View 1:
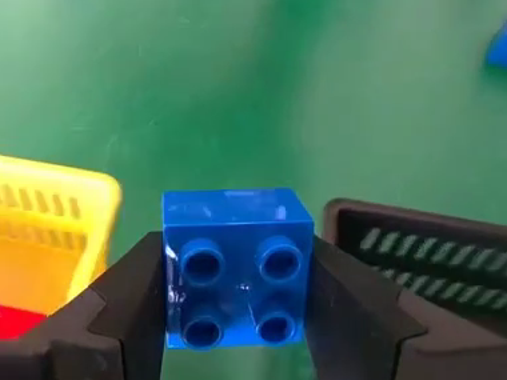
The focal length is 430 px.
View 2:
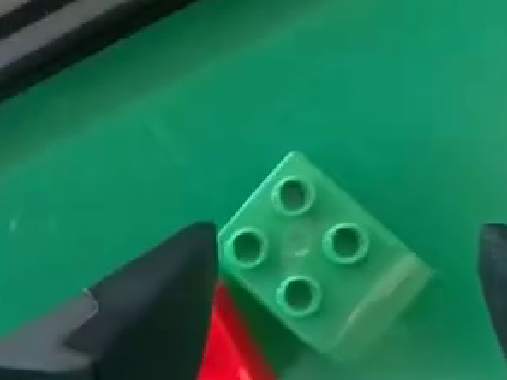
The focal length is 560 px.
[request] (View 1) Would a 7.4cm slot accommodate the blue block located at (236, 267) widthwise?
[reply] Yep.
